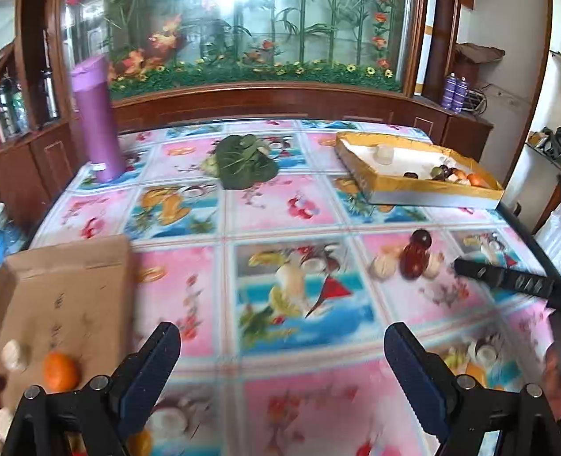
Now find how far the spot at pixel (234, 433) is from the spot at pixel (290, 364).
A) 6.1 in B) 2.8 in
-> B)
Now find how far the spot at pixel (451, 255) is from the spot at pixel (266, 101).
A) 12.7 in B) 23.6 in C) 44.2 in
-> C)
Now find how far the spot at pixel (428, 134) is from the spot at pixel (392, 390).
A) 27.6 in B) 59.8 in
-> B)
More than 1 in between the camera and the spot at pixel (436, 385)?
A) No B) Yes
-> B)
